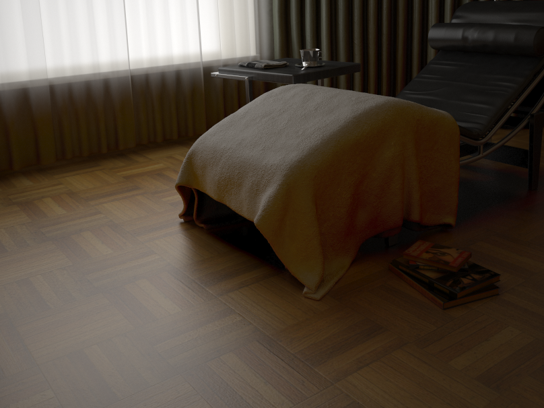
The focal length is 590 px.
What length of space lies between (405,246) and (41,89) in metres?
2.02

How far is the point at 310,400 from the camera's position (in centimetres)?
137

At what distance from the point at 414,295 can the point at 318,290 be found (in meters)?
0.28

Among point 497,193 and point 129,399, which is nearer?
point 129,399

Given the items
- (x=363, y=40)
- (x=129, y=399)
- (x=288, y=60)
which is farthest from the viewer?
(x=363, y=40)

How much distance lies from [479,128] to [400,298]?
0.94 m

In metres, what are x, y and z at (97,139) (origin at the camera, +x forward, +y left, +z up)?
(3.30, 0.97, 0.36)

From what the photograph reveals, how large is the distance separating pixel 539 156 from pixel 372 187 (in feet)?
3.36

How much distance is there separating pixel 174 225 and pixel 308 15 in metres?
1.87

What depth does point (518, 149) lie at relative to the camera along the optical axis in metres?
2.60

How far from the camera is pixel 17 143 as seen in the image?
9.95 ft

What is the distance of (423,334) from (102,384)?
31.7 inches

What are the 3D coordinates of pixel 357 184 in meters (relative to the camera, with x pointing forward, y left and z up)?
(1.94, -0.28, 0.06)

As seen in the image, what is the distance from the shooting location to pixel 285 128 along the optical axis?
6.55 ft

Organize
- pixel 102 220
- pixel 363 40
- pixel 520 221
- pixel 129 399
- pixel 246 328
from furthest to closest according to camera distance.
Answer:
pixel 363 40 > pixel 102 220 > pixel 520 221 > pixel 246 328 > pixel 129 399

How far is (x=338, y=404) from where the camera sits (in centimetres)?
136

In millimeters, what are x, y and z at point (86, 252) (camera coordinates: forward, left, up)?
(2165, 662, -169)

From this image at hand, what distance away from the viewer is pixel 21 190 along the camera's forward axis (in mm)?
2867

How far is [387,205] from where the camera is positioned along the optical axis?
6.61 ft

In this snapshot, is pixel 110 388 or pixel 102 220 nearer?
pixel 110 388

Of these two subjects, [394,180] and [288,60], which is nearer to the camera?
[394,180]

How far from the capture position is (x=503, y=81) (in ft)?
8.17

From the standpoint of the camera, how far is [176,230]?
7.61 feet
